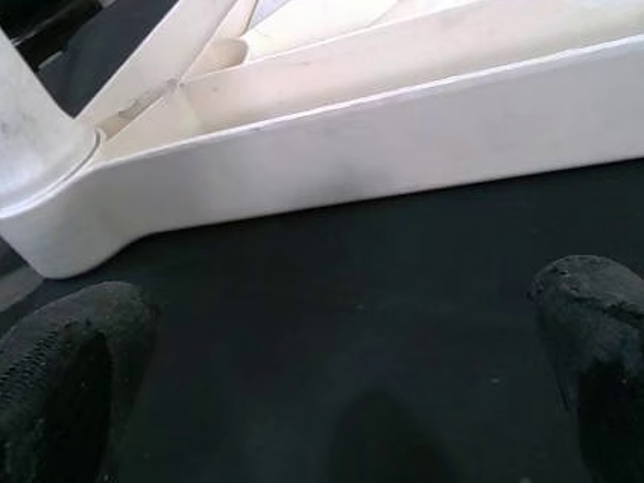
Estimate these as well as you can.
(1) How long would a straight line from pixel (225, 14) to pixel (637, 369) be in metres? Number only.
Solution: 0.287
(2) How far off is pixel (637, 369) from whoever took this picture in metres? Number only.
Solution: 0.074
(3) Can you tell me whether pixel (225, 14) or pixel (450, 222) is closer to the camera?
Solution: pixel (450, 222)
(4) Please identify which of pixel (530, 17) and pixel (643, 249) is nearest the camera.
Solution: pixel (643, 249)
